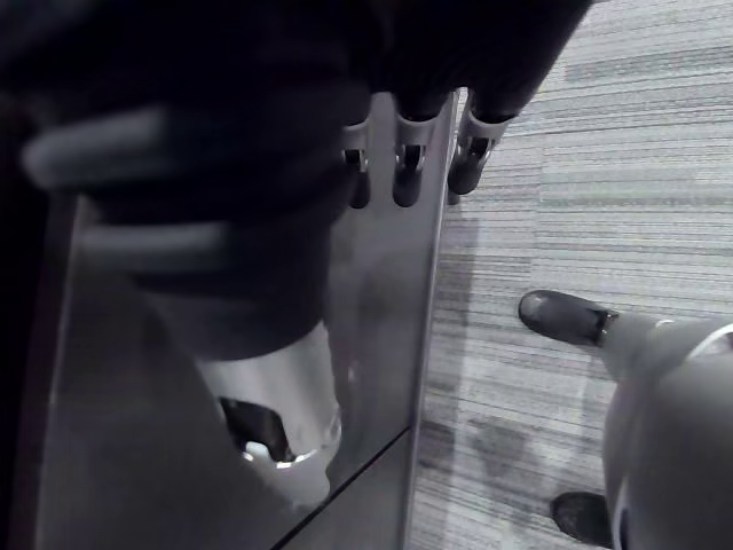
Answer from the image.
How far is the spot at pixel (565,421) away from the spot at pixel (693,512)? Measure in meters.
About 0.495 meters apart.
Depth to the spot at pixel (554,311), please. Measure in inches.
That's 20.1 inches.
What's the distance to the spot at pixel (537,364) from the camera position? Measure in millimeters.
545 millimeters.
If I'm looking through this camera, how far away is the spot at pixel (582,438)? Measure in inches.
Approximately 20.1 inches.
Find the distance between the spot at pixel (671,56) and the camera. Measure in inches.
Its depth is about 20.0 inches.
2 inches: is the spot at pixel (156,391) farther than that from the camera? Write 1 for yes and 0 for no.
1
